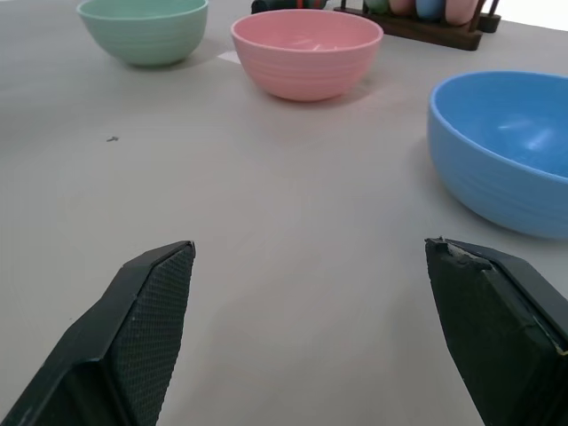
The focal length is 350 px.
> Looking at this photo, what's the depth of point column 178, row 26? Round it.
13 inches.
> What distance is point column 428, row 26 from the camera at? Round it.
18 inches.
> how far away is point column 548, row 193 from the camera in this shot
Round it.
6 inches.
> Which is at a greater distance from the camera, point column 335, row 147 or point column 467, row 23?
Point column 467, row 23.
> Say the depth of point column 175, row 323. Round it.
3 inches.
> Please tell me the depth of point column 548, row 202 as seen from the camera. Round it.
6 inches.
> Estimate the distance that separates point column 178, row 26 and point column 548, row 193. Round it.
13 inches.
